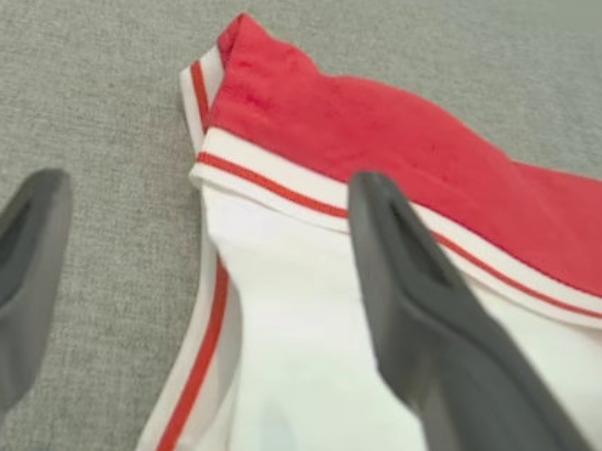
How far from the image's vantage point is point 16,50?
0.719ft

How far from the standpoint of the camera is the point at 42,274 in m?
0.084

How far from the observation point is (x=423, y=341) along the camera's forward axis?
0.273ft

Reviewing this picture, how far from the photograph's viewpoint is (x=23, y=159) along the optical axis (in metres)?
0.192

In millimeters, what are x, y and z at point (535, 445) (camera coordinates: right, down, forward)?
(22, 20, 70)

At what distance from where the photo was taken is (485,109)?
0.953 ft

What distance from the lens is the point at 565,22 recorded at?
1.247ft

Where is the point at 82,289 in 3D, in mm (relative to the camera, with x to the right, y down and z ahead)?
(-55, 16, 175)

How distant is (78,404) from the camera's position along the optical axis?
15.7 centimetres

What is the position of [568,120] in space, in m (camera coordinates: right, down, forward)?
(0.112, -0.045, 0.306)

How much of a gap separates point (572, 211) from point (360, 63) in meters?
0.095

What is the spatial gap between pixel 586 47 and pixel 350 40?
144 millimetres

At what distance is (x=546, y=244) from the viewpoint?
233 mm

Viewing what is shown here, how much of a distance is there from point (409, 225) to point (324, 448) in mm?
81

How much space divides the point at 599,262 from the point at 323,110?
100mm

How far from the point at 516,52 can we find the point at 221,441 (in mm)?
253

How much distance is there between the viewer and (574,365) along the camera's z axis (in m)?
0.206
